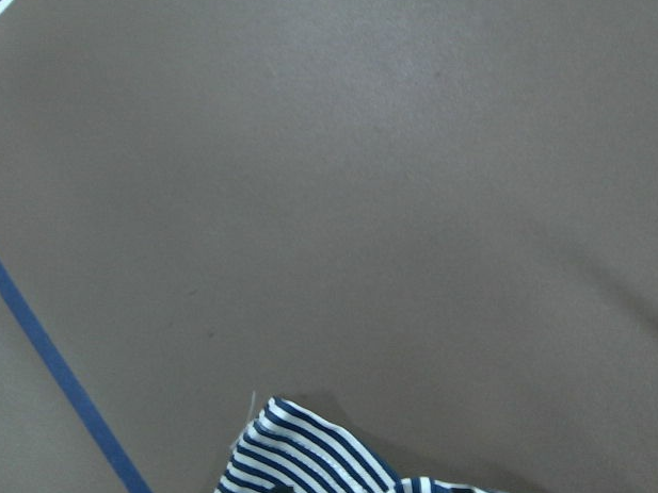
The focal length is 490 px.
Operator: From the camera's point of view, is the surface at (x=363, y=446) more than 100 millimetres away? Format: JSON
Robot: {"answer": true}
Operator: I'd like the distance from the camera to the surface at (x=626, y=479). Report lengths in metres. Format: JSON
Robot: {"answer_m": 0.187}
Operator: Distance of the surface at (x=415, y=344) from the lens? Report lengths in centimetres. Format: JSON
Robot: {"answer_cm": 21.1}
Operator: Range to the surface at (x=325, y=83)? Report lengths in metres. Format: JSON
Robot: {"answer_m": 0.234}
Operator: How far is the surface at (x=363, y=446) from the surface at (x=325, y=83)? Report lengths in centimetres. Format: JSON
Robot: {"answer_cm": 16.6}
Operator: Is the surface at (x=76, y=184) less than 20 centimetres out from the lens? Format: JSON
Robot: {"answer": false}
